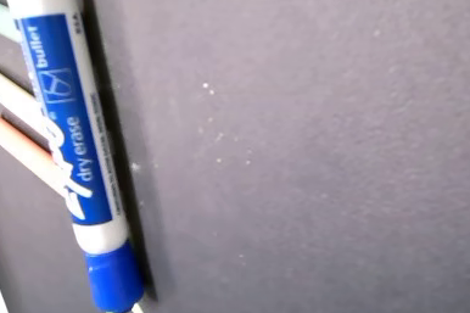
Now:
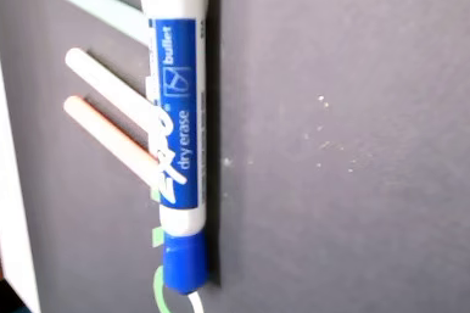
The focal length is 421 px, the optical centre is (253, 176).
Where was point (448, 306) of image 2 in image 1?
[366, 301]
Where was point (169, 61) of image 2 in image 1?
[43, 64]
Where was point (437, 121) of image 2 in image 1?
[317, 97]
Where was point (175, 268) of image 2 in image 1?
[102, 288]
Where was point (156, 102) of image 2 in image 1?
[43, 111]
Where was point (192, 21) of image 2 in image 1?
[61, 16]
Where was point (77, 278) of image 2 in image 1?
[38, 302]
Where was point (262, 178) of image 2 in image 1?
[171, 181]
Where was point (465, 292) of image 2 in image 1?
[380, 285]
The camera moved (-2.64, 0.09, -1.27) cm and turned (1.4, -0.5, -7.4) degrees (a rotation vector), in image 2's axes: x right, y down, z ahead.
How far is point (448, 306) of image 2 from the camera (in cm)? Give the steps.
Same point in image 1: (366, 301)
Lens distortion: small
Corrected for the turn = (366, 301) rotated by (-1.4, 0.5, 7.4) degrees = (353, 326)
Shift in x = 353 - 448 = -95 px
Pixels from centre = 353 - 253 = 100 px
Depth = (focal length * move right - pixels from centre * move ahead) / shift = (421 * (-2.64) - 100 * (-1.27)) / (-95) = (-1111.44 - (-127)) / (-95) = -984.44 / (-95) = 10.4 cm
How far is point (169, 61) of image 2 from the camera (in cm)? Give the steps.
Same point in image 1: (43, 64)
Lens distortion: small
Corrected for the turn = (43, 64) rotated by (-1.4, 0.5, 7.4) degrees = (64, 50)
Shift in x = 64 - 169 = -105 px
Pixels from centre = 64 - 253 = -189 px
Depth = (focal length * move right - pixels from centre * move ahead) / shift = (421 * (-2.64) - (-189) * (-1.27)) / (-105) = (-1111.44 - 240.03) / (-105) = -1351.47 / (-105) = 12.9 cm
